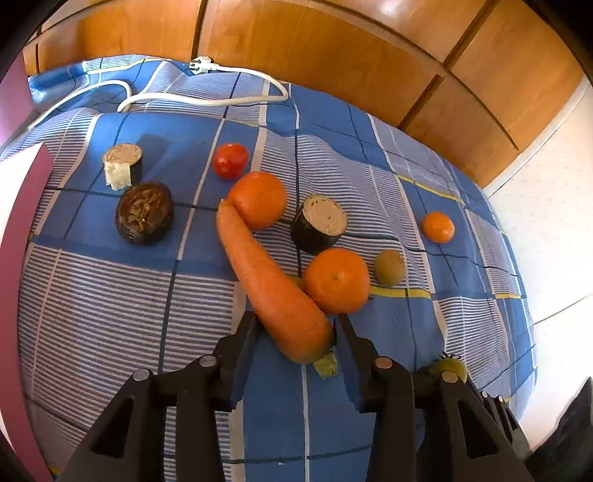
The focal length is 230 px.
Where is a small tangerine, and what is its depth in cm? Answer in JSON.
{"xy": [438, 227], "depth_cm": 20.0}
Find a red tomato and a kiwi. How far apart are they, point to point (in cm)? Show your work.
Red tomato: pixel (230, 160), depth: about 14.8 cm
Kiwi: pixel (388, 268), depth: about 15.4 cm
Offset in the image plane: about 13.7 cm
Depth offset = 15.4 - 14.8 = 0.6 cm
Distance = sqrt(offset in the image plane^2 + depth offset^2) = sqrt(13.7^2 + 0.6^2) = 13.7 cm
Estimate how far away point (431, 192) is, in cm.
26.6
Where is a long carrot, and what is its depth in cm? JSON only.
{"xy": [267, 275], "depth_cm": 11.2}
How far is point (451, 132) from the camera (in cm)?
34.2
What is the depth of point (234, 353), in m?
0.081
